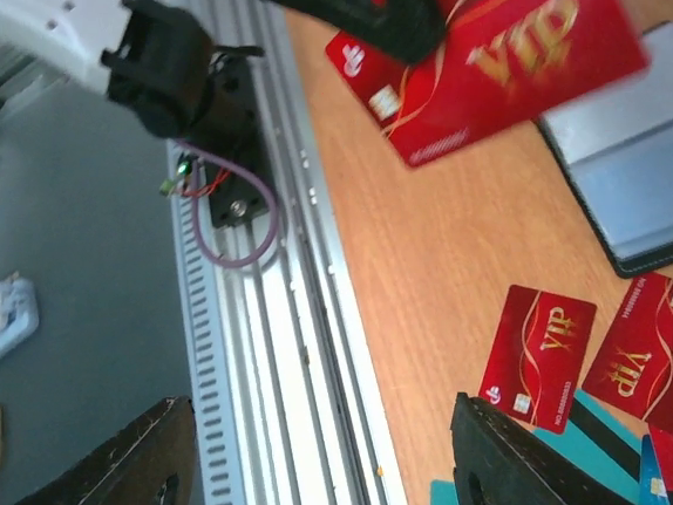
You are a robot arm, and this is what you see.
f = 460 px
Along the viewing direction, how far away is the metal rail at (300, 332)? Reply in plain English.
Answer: About 38.3 centimeters.
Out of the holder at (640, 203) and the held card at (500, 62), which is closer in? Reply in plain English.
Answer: the held card
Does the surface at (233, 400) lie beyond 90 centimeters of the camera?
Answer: No.
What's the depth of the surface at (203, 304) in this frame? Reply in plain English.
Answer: The camera is 42.6 centimeters from the surface at (203, 304).
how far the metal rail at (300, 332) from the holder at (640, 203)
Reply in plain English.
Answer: Approximately 25.7 centimeters.
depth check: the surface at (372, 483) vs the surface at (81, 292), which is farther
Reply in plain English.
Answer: The surface at (81, 292) is further.
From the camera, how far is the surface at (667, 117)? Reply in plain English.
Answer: Somewhere near 30.0 centimeters.
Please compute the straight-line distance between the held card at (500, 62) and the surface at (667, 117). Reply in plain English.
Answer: About 24.8 centimeters, straight-line.
